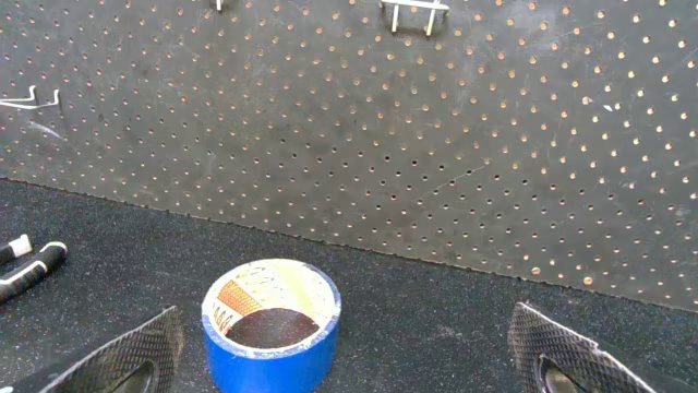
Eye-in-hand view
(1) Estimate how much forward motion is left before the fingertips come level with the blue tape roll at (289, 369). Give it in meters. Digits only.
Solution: 0.063
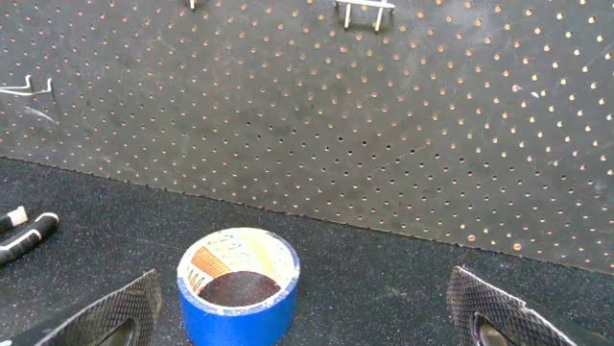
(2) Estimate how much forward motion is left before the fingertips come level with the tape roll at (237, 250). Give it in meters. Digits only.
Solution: 0.135
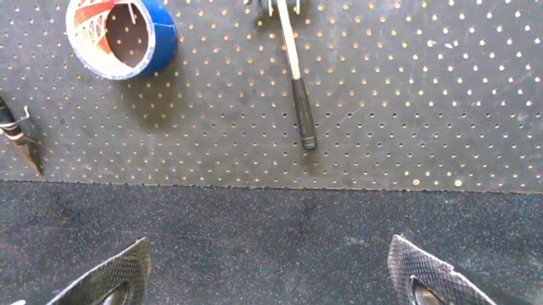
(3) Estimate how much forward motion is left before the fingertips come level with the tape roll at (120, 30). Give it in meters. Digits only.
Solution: 0.268
